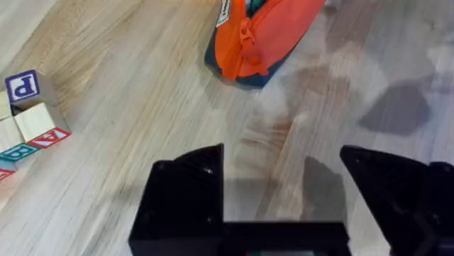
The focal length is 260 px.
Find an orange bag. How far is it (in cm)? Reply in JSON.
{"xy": [254, 41], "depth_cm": 22.9}
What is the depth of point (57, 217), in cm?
25.2
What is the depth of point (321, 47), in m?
0.32
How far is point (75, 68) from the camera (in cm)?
29.4
